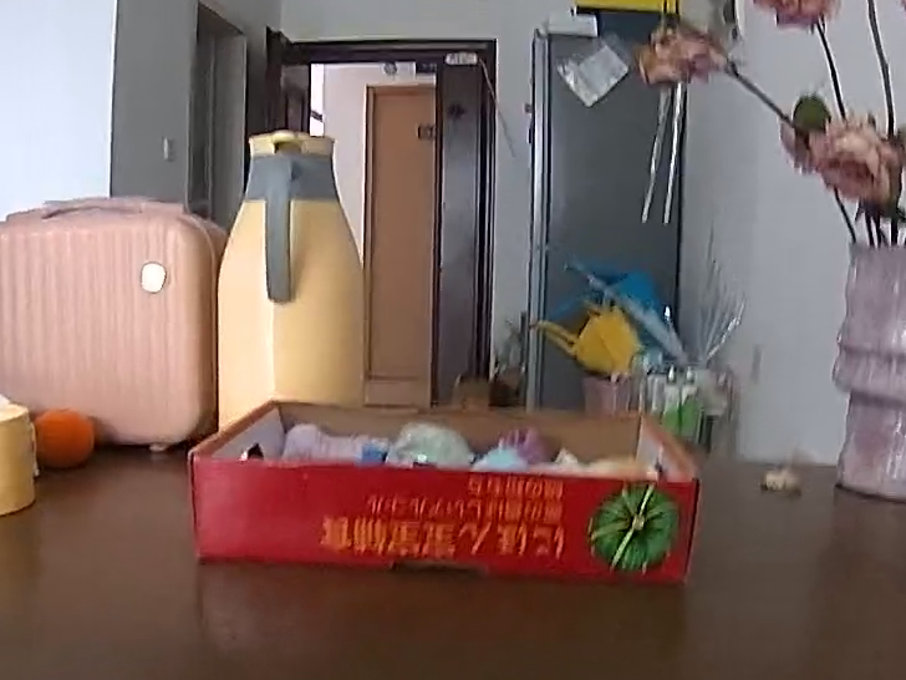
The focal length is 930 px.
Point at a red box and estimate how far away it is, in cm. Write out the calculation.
Location: (561, 527)
Edges: (191, 475), (696, 502)
Size in the image = sqrt((696 - 191)^2 + (502 - 475)^2) = 506 px
Actual size ≈ 32.3 cm
Distance from the camera = focal length * actual size / size in the image = 930 * 32.3 / 506 = 59.4 cm
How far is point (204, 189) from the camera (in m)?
4.132
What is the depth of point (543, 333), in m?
3.255
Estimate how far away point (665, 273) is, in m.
3.259
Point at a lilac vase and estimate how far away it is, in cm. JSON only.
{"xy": [900, 364], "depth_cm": 76.3}
